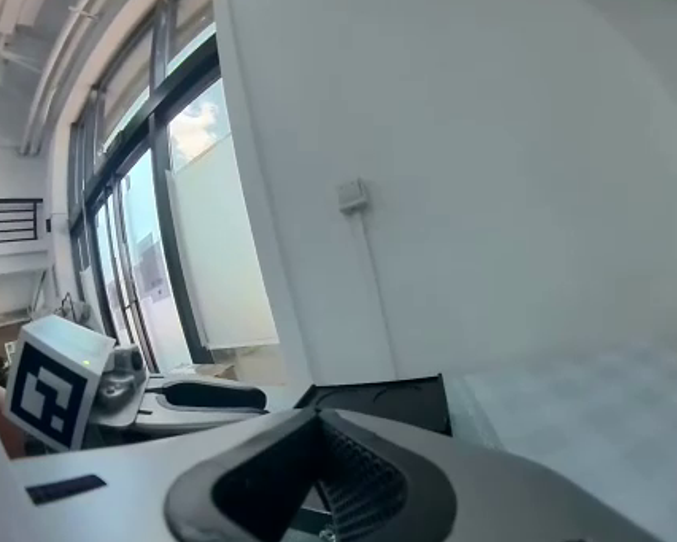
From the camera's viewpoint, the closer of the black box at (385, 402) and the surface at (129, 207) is the black box at (385, 402).
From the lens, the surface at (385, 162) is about 665mm away.
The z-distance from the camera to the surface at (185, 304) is 1392mm.
